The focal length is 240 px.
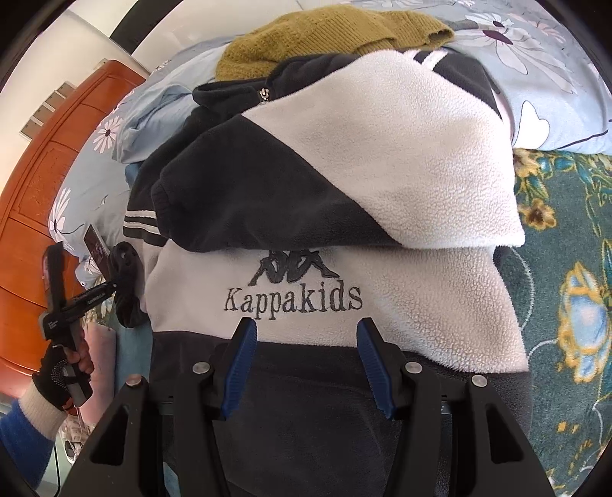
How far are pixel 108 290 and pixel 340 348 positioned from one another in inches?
11.34

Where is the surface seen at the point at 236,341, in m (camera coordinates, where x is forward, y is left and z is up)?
(0.094, 0.030, -0.035)

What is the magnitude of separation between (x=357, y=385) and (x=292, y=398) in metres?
0.05

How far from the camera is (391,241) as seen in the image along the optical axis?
0.12 metres

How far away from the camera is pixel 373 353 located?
88 millimetres

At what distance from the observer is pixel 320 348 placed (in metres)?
0.15

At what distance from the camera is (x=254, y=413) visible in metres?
0.15

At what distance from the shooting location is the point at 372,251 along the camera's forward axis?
0.14m

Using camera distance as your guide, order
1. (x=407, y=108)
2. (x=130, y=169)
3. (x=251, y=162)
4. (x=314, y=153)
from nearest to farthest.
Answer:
1. (x=407, y=108)
2. (x=314, y=153)
3. (x=251, y=162)
4. (x=130, y=169)

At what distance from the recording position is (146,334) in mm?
299

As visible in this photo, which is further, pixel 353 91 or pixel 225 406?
pixel 353 91

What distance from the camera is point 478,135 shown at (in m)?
0.09

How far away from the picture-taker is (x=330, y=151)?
14.8 centimetres

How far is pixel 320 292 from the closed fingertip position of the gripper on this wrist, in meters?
0.04

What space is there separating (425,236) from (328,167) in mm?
80

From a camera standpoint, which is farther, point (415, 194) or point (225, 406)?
point (415, 194)

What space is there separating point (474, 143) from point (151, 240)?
0.33 metres

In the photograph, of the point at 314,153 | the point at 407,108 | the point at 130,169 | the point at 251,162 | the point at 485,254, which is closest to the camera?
the point at 485,254

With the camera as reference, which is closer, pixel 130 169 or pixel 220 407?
pixel 220 407

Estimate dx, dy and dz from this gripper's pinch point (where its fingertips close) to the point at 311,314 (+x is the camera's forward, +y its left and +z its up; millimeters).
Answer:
(32, -3, 0)

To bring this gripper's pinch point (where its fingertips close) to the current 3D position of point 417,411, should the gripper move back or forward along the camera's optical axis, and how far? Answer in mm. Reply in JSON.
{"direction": "back", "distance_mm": 76}

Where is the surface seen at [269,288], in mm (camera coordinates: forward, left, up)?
(186, 29, -22)

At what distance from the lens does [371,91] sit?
0.13m

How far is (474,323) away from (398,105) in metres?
0.14

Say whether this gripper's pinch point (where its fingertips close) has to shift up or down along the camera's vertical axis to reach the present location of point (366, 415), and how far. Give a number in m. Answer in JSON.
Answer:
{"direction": "down", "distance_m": 0.054}

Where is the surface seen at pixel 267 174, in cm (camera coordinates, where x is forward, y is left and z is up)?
(17.9, 3.0, 7.0)

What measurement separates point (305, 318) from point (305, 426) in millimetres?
77
